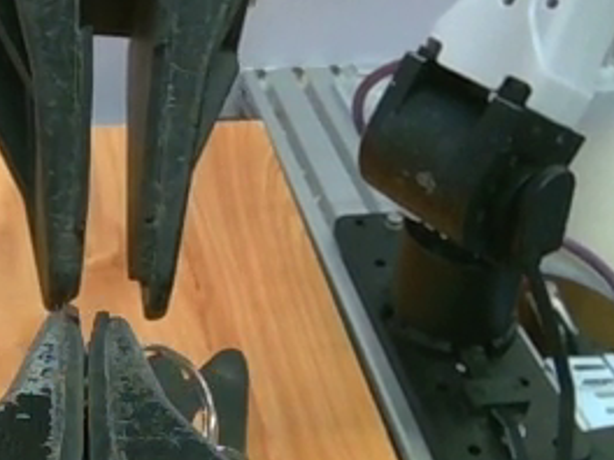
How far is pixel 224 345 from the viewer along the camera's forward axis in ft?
1.745

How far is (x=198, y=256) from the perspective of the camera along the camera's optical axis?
1.938 ft

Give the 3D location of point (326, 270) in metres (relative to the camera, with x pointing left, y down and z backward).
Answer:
(-0.009, 0.023, -0.597)

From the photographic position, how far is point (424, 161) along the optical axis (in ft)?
1.537

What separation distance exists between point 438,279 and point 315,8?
34.6 centimetres

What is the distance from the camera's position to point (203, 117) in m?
0.172

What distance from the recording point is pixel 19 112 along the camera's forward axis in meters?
0.188

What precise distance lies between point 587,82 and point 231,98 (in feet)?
1.233

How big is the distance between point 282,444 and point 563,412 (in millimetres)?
130

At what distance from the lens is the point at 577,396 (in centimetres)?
53.1

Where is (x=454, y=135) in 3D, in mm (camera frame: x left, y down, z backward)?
(-61, -41, -460)

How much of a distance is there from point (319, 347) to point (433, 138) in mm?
135

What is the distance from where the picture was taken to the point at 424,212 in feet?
1.569

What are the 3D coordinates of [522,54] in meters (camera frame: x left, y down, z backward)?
(-0.088, -0.074, -0.450)

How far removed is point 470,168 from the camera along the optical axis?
45.3 cm

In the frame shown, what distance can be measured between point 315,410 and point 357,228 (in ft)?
0.492

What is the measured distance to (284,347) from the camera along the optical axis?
0.536 m

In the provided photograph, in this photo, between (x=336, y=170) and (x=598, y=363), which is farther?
(x=336, y=170)

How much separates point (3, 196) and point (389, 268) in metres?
0.242
